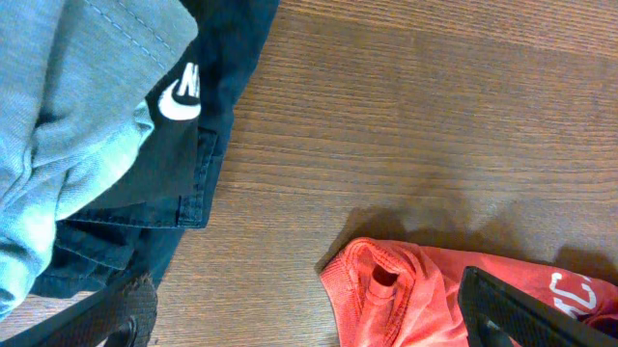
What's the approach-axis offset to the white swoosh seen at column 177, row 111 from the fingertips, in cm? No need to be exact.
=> Estimated 6 centimeters.
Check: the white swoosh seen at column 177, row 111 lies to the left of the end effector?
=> yes
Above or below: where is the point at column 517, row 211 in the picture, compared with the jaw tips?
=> The point at column 517, row 211 appears above the jaw tips in the picture.
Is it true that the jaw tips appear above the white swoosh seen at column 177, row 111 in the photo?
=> No.
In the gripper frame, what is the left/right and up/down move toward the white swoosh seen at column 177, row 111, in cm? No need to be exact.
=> Move 5 centimeters left and 4 centimeters up.
